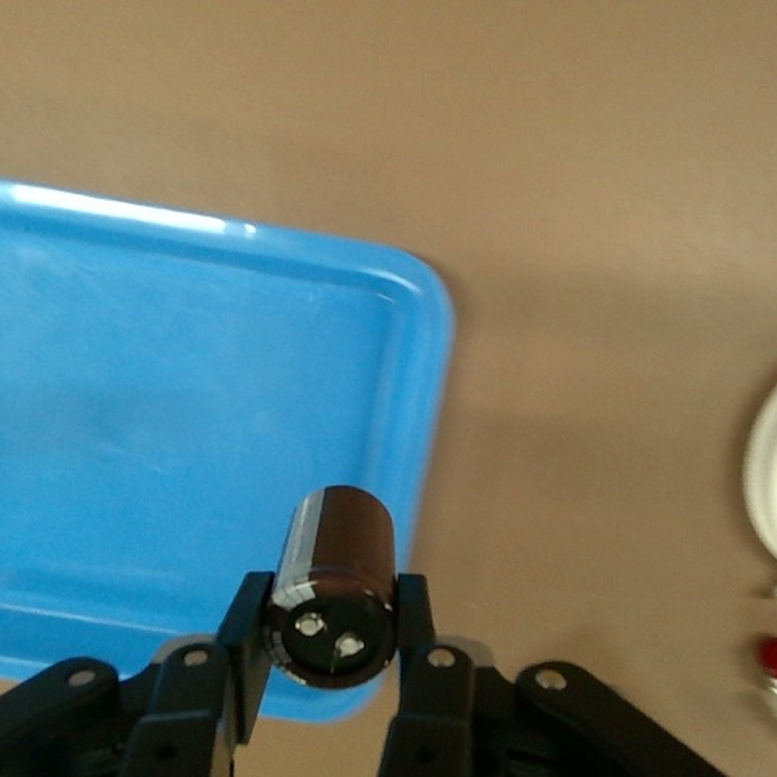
the capacitor measured width: 2.8 centimeters
the capacitor depth (from camera): 13.4 centimeters
depth at the blue tray: 33.6 centimeters
length (the capacitor): 5.0 centimeters
